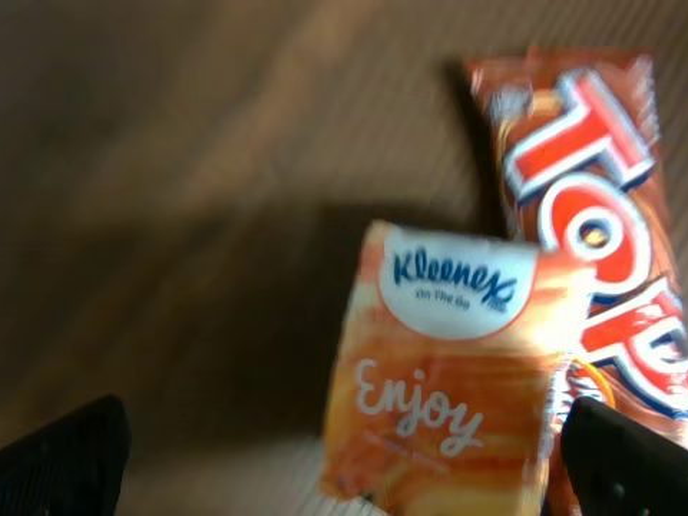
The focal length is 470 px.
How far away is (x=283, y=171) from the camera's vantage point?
5.61 inches

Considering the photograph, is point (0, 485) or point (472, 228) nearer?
point (0, 485)

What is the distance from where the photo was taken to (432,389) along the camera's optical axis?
0.102 metres

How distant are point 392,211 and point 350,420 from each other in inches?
2.49

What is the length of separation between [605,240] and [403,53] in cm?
8.1

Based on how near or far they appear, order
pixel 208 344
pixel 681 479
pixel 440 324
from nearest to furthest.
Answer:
pixel 681 479 → pixel 440 324 → pixel 208 344

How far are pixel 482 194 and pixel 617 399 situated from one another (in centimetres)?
6.7

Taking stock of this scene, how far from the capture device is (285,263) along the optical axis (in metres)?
0.141

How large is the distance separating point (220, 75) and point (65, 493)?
11.8 cm

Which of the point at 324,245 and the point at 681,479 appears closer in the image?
the point at 681,479

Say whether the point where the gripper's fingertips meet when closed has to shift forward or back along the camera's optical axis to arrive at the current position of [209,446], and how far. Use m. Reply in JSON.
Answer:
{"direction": "forward", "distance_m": 0.042}

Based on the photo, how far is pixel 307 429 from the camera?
13.8 cm

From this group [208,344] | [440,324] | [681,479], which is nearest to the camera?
[681,479]

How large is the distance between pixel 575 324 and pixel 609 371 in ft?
0.115

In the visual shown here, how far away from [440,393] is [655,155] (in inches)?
3.32

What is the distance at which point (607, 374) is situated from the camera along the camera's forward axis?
121mm

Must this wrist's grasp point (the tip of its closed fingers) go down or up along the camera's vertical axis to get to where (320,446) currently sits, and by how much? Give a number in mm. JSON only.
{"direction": "down", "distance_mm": 22}

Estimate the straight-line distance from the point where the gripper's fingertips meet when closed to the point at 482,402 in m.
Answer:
0.031

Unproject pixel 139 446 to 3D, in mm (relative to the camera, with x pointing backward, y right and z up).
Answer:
(-136, -60, -56)

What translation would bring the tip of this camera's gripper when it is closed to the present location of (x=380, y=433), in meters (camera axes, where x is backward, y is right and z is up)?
(-0.011, 0.010, -0.006)

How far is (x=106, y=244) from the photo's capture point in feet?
0.459

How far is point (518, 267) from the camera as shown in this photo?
99 millimetres

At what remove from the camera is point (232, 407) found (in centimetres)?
13.8

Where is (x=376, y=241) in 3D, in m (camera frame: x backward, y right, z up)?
(-0.115, 0.008, 0.004)

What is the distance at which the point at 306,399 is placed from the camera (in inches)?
5.45

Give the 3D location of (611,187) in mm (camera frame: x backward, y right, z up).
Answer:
(-118, 68, 18)

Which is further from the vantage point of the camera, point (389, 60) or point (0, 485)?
point (389, 60)
